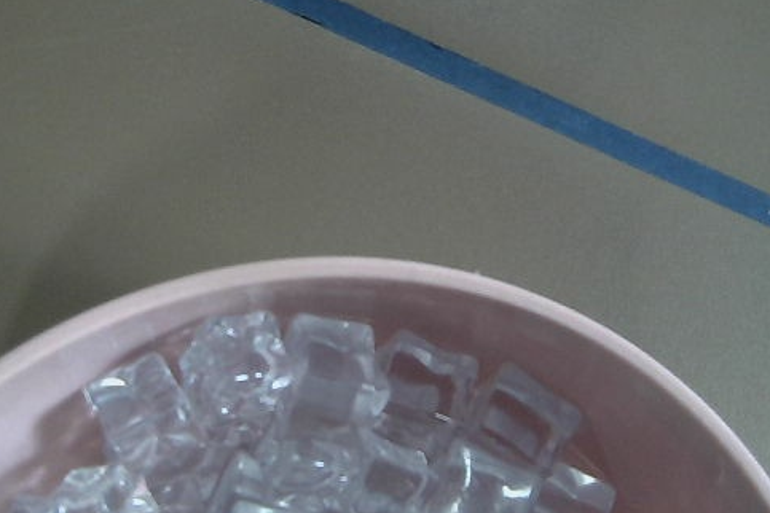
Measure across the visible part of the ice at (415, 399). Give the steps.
Actual size ≈ 2.5 cm
Edges: (398, 442), (437, 347)
Apparent size = sqrt((437 - 398)^2 + (442 - 347)^2) = 103 px
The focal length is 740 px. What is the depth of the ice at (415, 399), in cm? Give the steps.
Distance = focal length * actual size / apparent size = 740 * 2.5 / 103 = 18.0 cm
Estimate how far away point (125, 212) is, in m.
0.220
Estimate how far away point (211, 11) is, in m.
0.225
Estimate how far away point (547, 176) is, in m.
0.236
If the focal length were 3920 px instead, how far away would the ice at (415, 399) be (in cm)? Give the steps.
Distance = focal length * actual size / apparent size = 3920 * 2.5 / 103 = 95.1 cm
